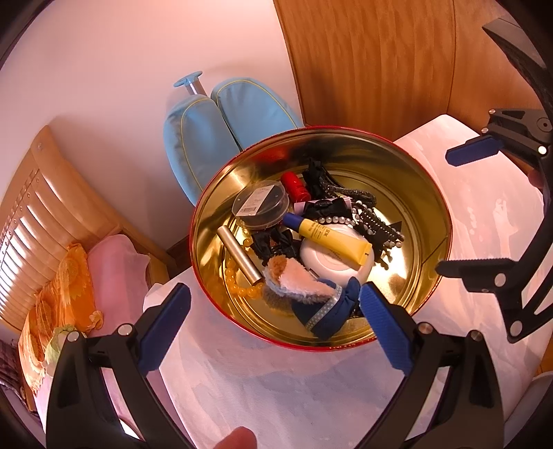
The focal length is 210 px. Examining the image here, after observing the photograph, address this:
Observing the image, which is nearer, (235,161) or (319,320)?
(319,320)

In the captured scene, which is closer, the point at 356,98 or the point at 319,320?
the point at 319,320

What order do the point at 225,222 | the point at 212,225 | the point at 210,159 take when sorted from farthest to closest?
the point at 210,159 → the point at 225,222 → the point at 212,225

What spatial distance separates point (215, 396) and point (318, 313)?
0.539 ft

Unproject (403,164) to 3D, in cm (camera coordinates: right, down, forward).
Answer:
(15.8, -7.6, 21.7)

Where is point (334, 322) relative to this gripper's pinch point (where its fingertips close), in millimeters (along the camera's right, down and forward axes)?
(50, 45, 28)

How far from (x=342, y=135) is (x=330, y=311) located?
0.733ft

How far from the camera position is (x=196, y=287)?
0.881ft

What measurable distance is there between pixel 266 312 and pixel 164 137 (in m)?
0.521

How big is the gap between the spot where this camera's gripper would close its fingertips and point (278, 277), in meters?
0.024

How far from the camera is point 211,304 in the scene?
0.818ft

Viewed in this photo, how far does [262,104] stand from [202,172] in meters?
0.272

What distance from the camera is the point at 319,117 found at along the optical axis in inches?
36.76

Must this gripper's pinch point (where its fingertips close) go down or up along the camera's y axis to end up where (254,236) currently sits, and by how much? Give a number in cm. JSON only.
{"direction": "up", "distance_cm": 2.3}

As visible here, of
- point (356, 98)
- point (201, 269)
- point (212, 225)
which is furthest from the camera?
point (356, 98)

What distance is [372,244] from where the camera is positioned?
224 mm

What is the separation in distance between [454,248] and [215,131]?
60.5cm

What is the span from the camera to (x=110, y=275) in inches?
23.82

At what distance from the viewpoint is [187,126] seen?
49.1cm

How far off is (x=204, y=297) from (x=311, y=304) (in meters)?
0.155

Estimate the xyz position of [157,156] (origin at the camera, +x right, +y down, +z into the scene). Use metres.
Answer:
(-0.522, -0.310, 0.805)

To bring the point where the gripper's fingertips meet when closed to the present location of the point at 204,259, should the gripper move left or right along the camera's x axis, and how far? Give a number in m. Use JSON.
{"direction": "left", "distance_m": 0.076}

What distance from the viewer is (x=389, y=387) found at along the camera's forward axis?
147mm

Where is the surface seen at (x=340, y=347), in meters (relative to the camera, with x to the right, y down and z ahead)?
(0.044, 0.081, 0.121)

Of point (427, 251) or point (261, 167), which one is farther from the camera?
point (261, 167)

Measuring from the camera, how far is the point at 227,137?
0.578 m

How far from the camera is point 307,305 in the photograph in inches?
6.73
